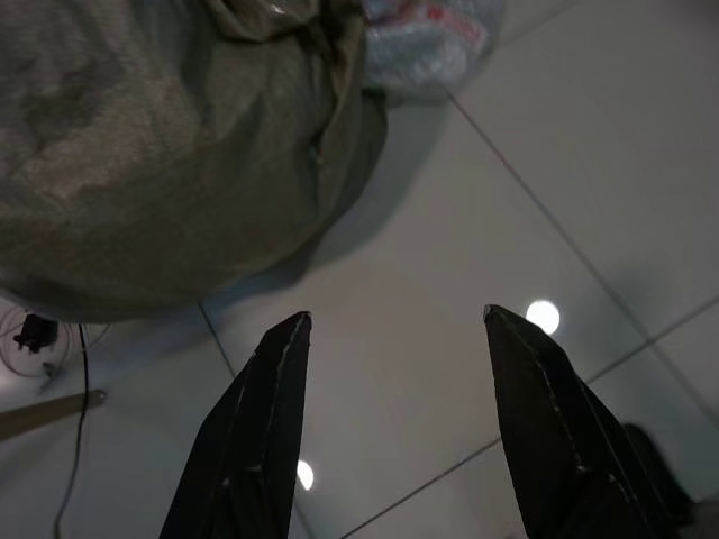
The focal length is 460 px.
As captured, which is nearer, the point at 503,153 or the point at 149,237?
the point at 149,237

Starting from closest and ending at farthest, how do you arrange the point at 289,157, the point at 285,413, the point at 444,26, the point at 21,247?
the point at 285,413, the point at 21,247, the point at 289,157, the point at 444,26

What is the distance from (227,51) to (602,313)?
570 millimetres

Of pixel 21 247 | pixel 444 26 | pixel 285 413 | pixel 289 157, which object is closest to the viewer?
pixel 285 413

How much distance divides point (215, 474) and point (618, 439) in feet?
0.204

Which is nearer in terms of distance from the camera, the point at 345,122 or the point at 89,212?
the point at 89,212

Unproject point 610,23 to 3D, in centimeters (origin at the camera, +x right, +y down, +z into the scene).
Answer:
(42.9, -43.6, 81.4)

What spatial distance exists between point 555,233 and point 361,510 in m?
0.469

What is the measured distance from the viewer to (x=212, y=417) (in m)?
0.080

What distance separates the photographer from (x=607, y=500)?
0.066m

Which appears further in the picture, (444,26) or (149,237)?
(444,26)

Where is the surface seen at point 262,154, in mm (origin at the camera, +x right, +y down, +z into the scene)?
(-99, -111, 441)

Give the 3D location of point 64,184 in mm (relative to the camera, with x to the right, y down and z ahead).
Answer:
(-234, -67, 358)

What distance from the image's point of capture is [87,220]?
1.218ft

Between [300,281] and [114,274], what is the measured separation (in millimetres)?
285

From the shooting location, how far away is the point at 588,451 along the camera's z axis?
70mm

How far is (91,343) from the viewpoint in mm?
699

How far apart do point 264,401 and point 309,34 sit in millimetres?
462

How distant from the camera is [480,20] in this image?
738mm

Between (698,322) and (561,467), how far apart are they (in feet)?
2.252

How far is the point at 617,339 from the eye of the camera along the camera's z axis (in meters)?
0.629

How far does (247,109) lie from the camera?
0.411 m

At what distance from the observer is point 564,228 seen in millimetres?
671
